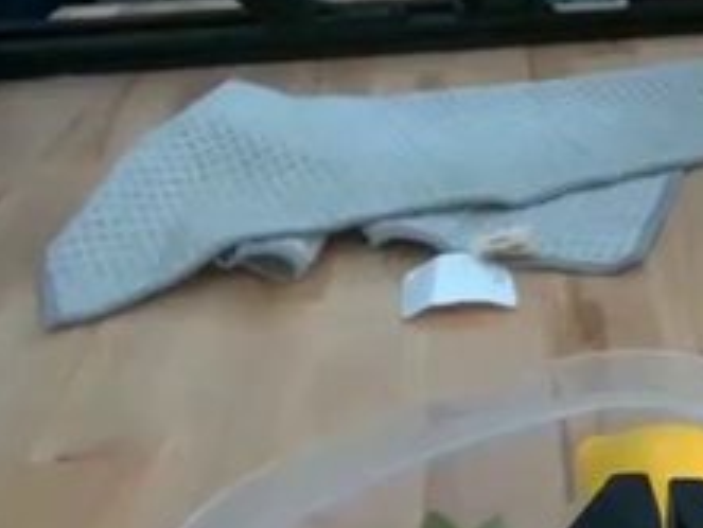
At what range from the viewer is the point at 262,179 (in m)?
0.500

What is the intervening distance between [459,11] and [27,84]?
28.4 cm

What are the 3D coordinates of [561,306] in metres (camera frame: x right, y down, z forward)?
(0.083, 0.017, 0.403)

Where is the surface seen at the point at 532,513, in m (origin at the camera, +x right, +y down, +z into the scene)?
(0.054, 0.074, 0.302)

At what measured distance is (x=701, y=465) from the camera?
0.763 ft

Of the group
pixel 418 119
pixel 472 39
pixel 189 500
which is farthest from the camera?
pixel 472 39

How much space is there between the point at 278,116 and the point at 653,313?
0.802ft

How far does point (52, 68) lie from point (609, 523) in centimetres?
71.7

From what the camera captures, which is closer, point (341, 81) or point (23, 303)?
point (23, 303)

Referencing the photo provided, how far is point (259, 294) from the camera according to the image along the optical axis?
0.446m

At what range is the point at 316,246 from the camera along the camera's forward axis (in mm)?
460

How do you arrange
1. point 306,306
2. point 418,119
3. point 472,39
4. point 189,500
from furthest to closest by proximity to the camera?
point 472,39, point 418,119, point 306,306, point 189,500

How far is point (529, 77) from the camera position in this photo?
25.46 inches

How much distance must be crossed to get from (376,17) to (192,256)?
329mm

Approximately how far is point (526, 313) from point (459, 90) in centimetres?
24.5

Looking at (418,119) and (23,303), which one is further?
(418,119)

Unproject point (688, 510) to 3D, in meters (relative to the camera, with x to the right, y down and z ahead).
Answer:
(0.030, 0.022, 0.088)

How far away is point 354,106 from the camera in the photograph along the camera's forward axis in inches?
23.42

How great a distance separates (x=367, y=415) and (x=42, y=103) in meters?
0.418

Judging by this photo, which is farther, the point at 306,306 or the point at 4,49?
the point at 4,49

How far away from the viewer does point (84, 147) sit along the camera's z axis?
2.055ft

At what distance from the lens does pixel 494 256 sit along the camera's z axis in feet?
1.451

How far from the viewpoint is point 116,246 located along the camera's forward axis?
1.568 ft
